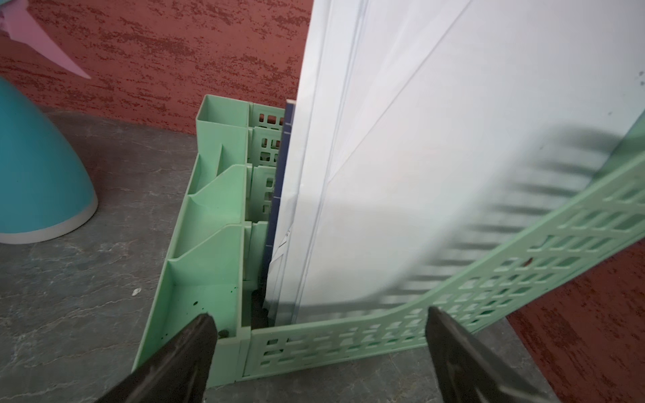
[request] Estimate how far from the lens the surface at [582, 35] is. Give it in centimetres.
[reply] 12.9 centimetres
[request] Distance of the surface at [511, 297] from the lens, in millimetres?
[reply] 199 millimetres
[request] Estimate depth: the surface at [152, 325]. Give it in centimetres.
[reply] 16.8 centimetres
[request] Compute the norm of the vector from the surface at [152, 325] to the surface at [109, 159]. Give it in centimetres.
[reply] 26.6 centimetres
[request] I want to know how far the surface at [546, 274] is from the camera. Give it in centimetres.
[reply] 17.5 centimetres
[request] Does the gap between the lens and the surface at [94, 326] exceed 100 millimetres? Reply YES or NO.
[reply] YES
